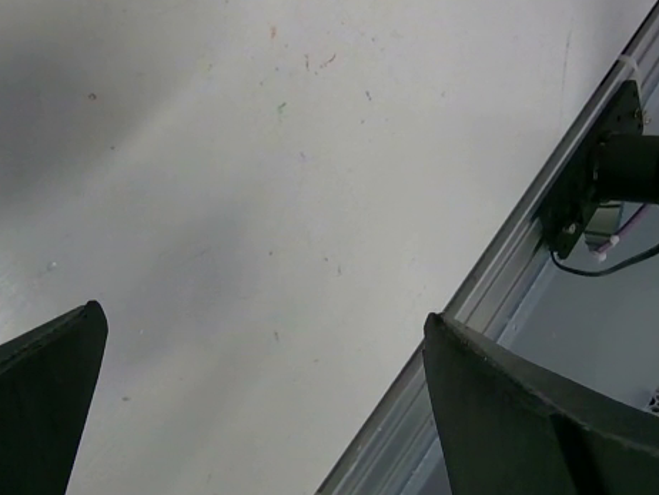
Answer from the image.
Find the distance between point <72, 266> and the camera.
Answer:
23.6cm
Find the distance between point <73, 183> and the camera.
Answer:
23.1cm
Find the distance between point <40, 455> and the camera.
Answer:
10.7cm
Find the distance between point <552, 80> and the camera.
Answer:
49.9cm
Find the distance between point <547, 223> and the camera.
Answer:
51.8cm
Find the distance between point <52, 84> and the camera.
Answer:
21.9cm
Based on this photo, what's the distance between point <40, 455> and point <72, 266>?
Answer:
14.4cm
